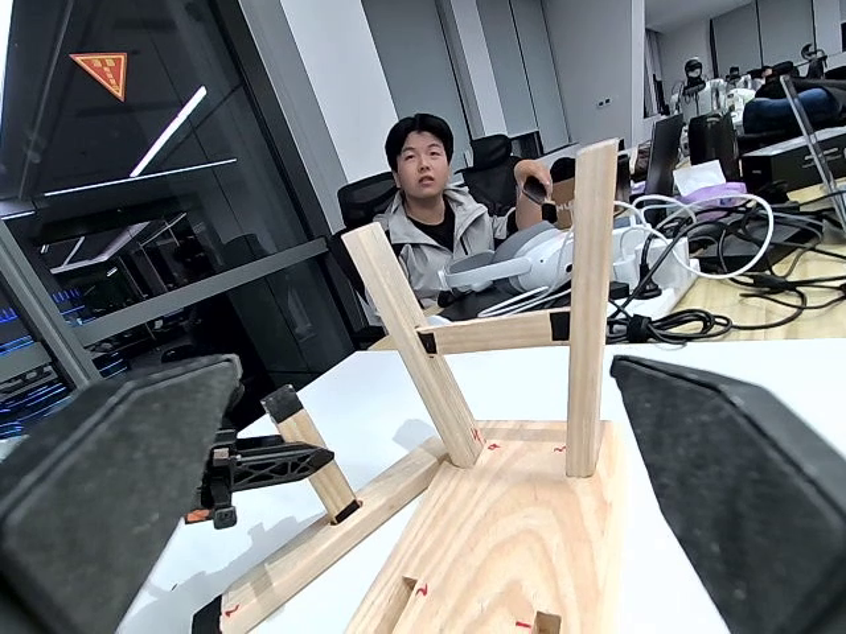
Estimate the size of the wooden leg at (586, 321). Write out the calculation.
True size ≈ 21.4 cm
Edge pixels: (578, 476), (597, 144)
Apparent size = sqrt((597 - 578)^2 + (476 - 144)^2) = 333 px
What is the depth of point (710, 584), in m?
0.063
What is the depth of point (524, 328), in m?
0.285
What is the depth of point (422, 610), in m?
0.232
